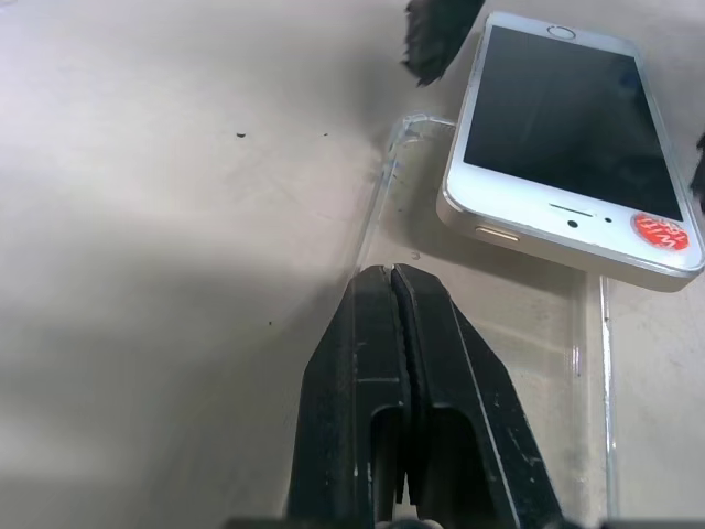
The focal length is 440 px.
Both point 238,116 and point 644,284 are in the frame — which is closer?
point 644,284

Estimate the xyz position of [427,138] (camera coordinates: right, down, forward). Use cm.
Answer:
(2.3, -3.9, 13.4)

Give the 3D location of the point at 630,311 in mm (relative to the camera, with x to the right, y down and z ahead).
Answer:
(70, 12, 108)

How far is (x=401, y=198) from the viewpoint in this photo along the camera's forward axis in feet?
0.396

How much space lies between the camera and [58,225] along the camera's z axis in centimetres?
10.6

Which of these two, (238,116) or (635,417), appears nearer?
(635,417)

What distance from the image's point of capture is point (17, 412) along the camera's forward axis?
0.083 meters

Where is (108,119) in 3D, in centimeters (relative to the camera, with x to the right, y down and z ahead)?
(-7.1, -4.2, 12.5)

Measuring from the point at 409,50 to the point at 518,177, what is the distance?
4.3cm

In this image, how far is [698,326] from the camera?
0.107 m

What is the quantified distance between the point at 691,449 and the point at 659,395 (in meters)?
0.012

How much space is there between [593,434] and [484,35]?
0.402ft

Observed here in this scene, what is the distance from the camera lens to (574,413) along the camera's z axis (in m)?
0.093

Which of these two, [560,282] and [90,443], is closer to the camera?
[90,443]

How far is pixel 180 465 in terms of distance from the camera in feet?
0.267

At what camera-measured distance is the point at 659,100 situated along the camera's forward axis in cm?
15.6

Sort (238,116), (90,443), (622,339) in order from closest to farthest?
(90,443) < (622,339) < (238,116)

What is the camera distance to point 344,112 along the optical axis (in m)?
0.133

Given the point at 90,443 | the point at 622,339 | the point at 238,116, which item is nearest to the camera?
the point at 90,443

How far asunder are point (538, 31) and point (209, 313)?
0.144 metres

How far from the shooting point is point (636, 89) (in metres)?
0.136

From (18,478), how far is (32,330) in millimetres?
30

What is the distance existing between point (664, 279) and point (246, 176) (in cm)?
10.3
